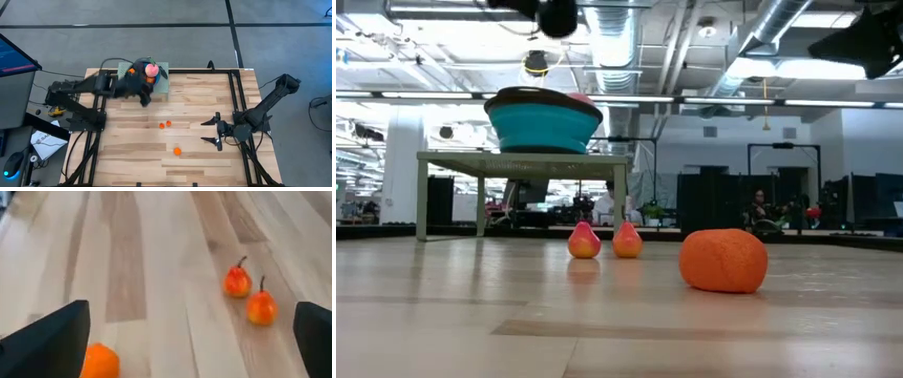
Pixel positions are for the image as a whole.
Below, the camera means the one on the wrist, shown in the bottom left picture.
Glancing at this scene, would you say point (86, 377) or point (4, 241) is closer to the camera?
point (86, 377)

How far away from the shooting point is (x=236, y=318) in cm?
36.2

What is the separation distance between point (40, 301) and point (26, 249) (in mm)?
120

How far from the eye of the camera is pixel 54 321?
0.09 meters

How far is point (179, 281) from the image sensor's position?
0.41 meters

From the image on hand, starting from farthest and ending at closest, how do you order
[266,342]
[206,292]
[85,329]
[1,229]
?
1. [1,229]
2. [206,292]
3. [266,342]
4. [85,329]

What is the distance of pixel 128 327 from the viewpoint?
363mm

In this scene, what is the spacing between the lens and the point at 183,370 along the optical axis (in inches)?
12.61

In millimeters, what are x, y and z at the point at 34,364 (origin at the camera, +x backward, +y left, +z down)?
(-73, 28, 17)

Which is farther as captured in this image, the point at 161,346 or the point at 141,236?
the point at 141,236

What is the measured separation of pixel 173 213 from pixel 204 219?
5.2 centimetres

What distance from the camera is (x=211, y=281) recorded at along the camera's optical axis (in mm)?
407

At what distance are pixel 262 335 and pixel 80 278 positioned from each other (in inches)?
8.92

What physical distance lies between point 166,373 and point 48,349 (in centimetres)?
25.2

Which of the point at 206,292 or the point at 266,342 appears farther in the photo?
the point at 206,292

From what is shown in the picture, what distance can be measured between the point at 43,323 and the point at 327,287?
36.8 cm

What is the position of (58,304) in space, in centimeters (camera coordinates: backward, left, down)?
(-39.5, 12.5, 2.3)

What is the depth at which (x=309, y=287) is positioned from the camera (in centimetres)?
38.9

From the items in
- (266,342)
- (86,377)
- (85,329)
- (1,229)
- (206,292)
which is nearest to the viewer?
(85,329)

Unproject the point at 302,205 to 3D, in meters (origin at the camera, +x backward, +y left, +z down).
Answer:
(-0.519, -0.211, -0.122)

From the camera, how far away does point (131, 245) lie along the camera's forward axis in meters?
0.47

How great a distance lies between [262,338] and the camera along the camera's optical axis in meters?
0.34
